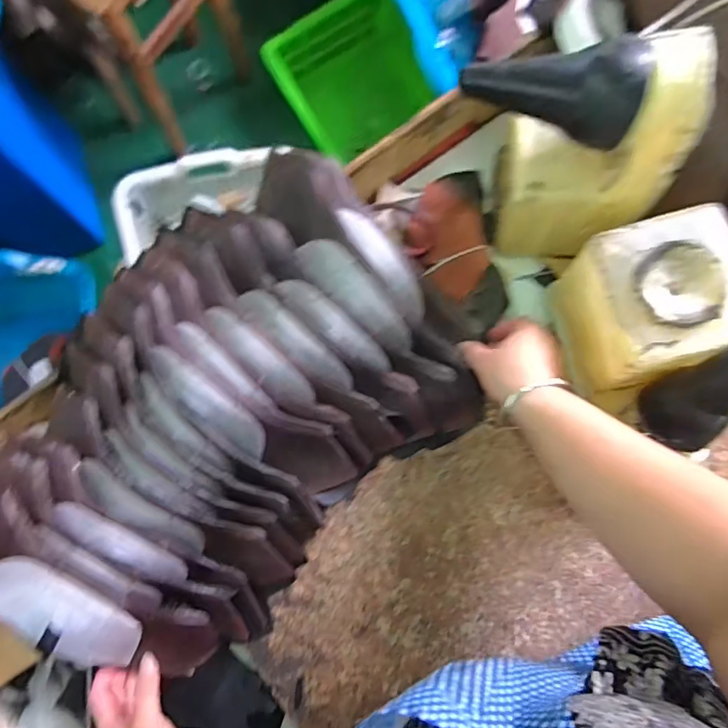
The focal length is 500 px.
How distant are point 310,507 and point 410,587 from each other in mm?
132

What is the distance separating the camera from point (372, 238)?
506 mm

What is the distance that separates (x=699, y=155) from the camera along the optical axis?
47.4cm

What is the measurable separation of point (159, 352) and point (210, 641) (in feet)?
0.950

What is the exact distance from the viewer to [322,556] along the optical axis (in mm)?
491

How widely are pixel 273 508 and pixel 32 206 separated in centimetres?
100.8

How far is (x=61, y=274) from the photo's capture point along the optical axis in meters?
1.025

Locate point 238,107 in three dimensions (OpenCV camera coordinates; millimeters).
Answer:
(-341, -663, 1479)

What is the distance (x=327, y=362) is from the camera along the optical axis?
1.590ft

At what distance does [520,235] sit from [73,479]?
489 millimetres

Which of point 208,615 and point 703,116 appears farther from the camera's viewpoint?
point 208,615

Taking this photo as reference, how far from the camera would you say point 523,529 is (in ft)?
1.609

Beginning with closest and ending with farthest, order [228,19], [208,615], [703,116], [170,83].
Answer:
1. [703,116]
2. [208,615]
3. [228,19]
4. [170,83]

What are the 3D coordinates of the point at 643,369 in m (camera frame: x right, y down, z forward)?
(0.219, 0.009, 0.411)

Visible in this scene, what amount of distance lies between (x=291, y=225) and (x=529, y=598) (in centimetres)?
42.8

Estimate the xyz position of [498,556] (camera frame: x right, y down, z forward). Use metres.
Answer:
(0.134, 0.195, 0.484)

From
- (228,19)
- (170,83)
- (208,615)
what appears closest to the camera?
(208,615)

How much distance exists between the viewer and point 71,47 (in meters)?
1.485

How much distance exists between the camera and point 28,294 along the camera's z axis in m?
1.218

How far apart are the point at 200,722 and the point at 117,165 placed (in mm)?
1416

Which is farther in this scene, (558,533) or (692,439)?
(558,533)

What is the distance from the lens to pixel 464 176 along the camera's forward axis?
623mm

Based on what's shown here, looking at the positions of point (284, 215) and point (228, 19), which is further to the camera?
point (228, 19)
